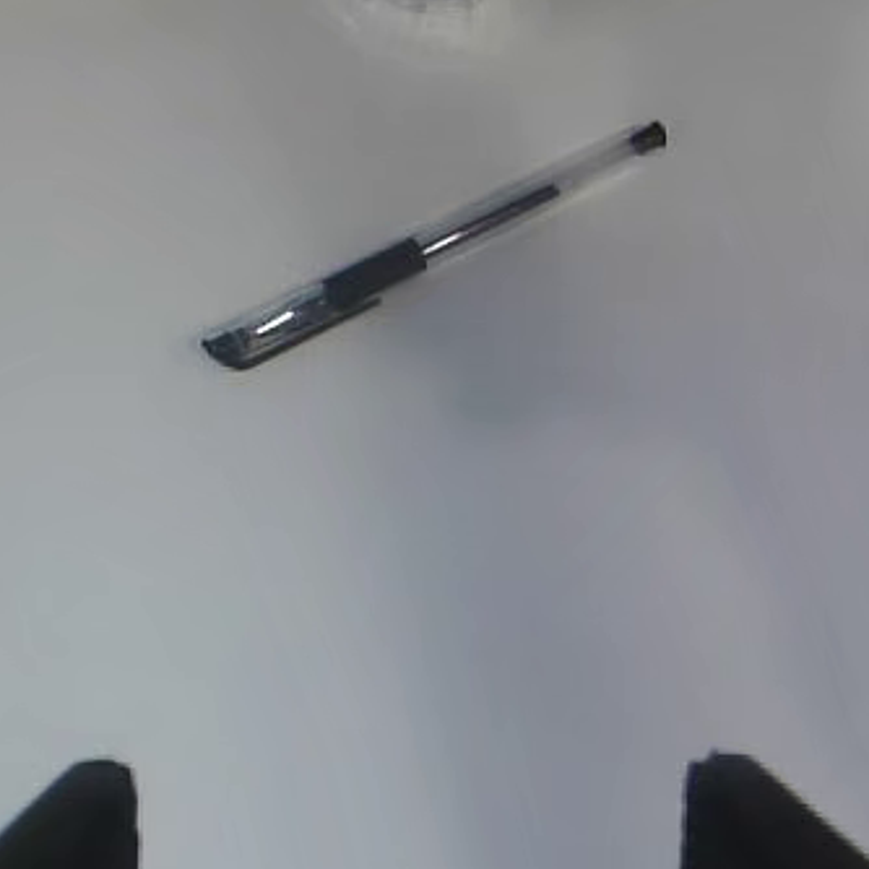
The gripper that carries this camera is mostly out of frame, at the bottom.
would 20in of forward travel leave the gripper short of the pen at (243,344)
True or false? false
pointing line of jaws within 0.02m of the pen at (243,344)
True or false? false
